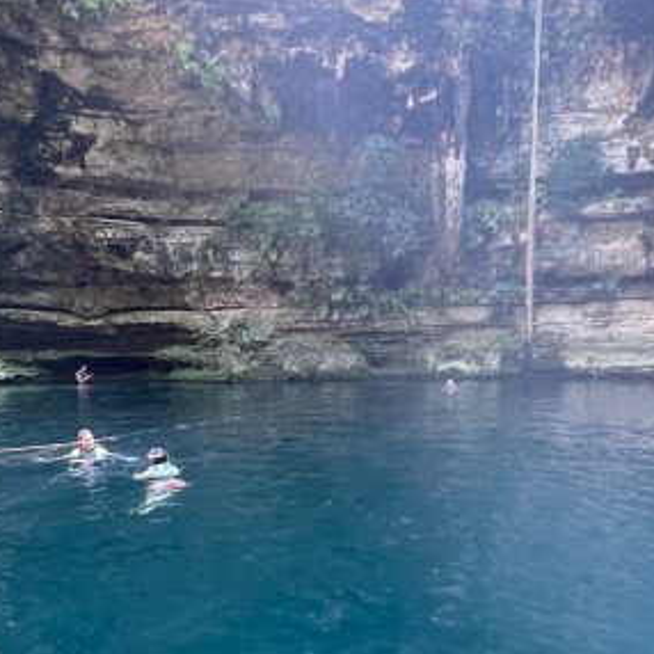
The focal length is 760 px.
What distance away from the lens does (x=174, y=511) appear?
943 cm

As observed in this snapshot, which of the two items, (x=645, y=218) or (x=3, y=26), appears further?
(x=645, y=218)

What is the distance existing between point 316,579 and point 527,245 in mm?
20266

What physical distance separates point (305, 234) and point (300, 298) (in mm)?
2083

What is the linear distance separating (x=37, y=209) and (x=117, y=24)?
5.62 m

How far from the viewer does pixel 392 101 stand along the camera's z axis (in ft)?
90.0

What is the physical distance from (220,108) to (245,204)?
2.93 metres

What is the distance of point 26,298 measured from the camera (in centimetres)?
2251

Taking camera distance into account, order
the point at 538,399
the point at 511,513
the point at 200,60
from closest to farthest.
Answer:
the point at 511,513 → the point at 538,399 → the point at 200,60

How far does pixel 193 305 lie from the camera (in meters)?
24.8

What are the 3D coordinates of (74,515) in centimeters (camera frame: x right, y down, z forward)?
(-318, 238, 915)

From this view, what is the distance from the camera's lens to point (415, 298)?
26964mm

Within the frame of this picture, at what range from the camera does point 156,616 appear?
6.07 metres

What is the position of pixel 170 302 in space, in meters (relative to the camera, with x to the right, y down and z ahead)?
(-5.02, -0.63, 24.55)

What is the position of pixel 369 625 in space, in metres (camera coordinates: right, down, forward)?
(0.35, 2.47, 5.94)

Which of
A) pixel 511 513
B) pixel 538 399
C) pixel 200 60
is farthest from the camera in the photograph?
pixel 200 60

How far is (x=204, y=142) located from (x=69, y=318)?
22.9 feet

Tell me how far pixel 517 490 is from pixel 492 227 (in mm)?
17538

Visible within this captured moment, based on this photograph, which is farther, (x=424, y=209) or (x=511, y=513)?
(x=424, y=209)

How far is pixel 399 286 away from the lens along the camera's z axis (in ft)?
89.5

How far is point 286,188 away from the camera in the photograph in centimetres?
2665

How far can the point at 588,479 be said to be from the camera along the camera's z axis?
11.0 metres

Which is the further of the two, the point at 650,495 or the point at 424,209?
the point at 424,209
